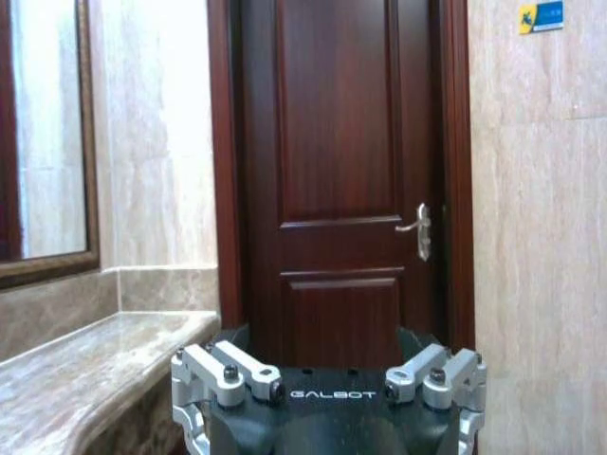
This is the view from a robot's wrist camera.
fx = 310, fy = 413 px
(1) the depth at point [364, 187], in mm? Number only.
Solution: 1091
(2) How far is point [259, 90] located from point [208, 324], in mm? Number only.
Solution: 642
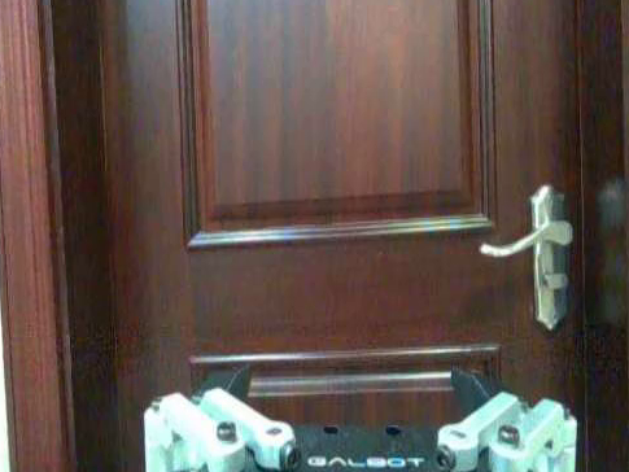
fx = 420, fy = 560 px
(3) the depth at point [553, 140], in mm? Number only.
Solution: 562
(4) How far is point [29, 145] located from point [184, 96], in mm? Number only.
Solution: 198
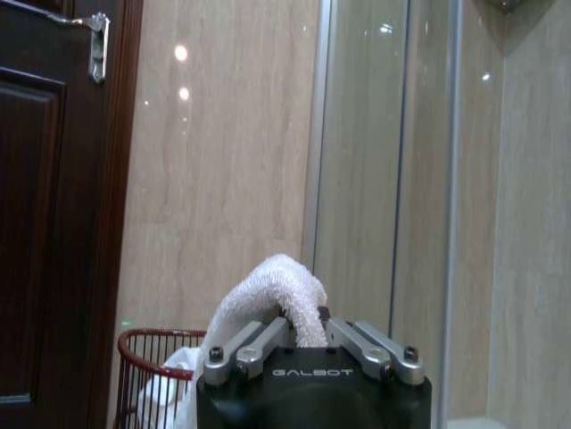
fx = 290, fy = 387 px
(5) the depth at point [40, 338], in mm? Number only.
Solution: 728
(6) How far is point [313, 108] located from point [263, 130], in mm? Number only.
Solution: 170
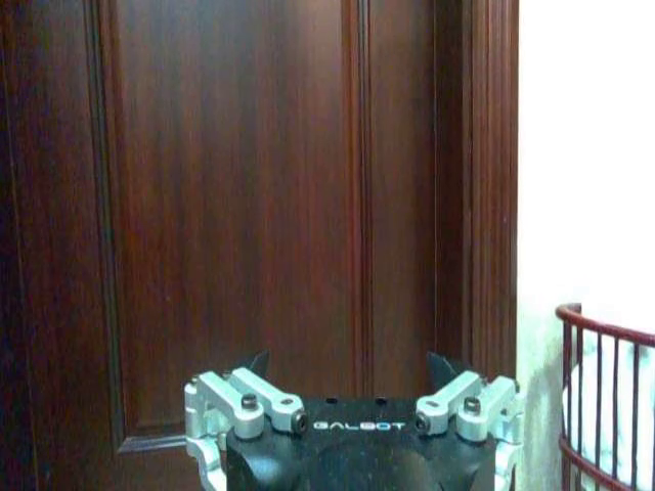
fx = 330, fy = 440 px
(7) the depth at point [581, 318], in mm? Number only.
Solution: 407
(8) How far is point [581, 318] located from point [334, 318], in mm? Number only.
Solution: 351
